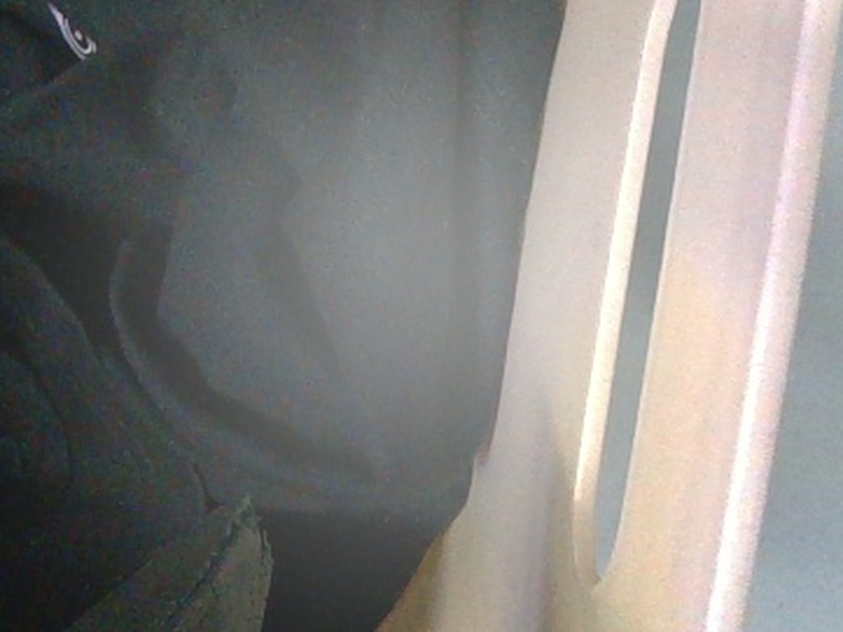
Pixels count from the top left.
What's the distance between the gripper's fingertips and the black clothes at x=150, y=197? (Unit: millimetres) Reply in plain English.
Distance from the fingertips to the black clothes at x=150, y=197: 186 mm.
